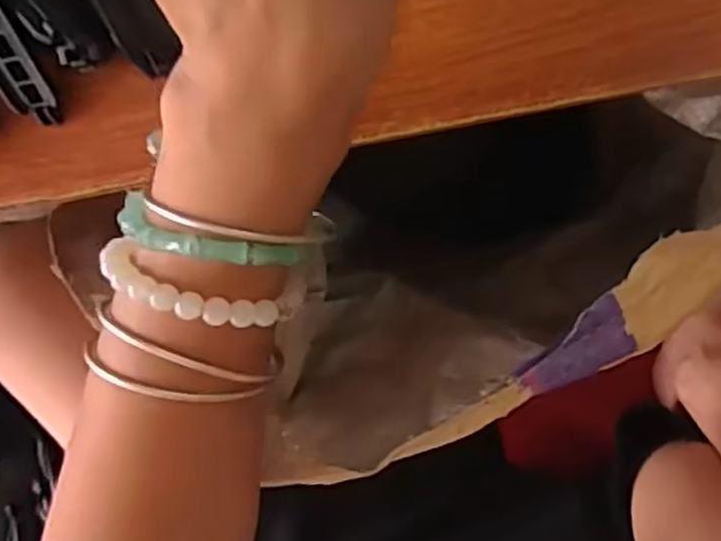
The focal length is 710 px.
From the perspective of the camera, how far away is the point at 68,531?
0.252 meters

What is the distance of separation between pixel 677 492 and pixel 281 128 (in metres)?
0.262

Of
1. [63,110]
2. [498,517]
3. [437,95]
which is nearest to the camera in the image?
[437,95]

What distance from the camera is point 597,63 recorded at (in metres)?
0.230

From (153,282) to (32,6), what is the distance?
107 millimetres

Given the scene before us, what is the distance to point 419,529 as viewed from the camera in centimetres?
39.8

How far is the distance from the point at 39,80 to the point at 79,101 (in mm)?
14

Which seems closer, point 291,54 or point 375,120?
point 291,54

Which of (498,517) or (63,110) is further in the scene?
(498,517)

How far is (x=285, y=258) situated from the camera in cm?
21.4

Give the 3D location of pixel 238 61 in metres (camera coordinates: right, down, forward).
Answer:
(-0.031, -0.056, 0.190)

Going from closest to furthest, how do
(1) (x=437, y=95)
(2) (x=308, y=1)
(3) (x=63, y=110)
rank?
(2) (x=308, y=1), (1) (x=437, y=95), (3) (x=63, y=110)

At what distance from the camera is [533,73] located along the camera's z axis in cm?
23.7

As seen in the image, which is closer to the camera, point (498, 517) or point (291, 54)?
point (291, 54)

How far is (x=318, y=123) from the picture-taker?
0.651ft

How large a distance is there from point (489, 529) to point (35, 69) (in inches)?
12.05

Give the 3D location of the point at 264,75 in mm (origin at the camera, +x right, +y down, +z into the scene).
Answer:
(-24, -53, 190)

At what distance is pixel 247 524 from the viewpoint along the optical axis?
0.278 m

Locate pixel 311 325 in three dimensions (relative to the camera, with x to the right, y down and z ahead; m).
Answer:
(-0.022, 0.027, 0.402)

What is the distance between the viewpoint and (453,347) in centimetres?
37.4

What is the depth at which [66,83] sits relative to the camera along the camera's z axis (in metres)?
0.269

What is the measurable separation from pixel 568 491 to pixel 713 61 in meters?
0.264

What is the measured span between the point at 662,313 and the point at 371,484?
191 mm
